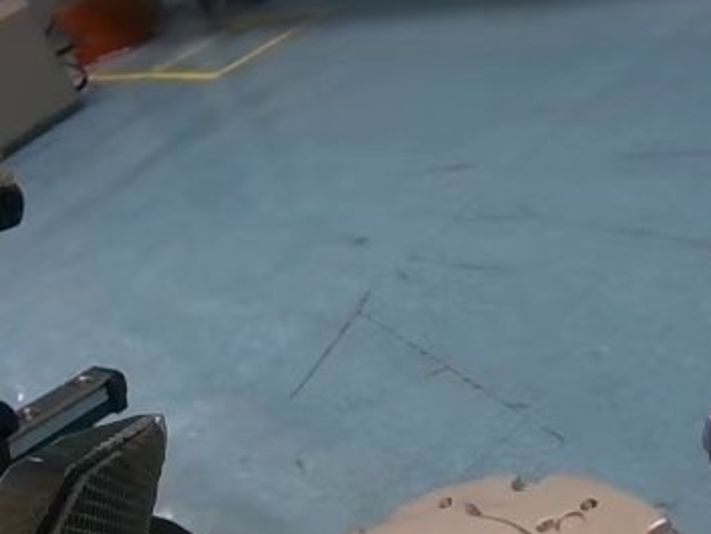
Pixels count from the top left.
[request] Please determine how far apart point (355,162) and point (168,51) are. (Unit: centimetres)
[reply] Around 57.0 centimetres.
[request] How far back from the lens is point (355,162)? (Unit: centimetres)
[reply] The depth is 45.2 centimetres.
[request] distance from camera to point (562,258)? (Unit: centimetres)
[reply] 29.4 centimetres or so.
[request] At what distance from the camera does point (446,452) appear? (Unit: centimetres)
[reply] Somewhere near 22.8 centimetres.
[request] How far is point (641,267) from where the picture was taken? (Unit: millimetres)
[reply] Roughly 273 millimetres from the viewpoint.
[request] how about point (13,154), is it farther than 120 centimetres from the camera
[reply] No
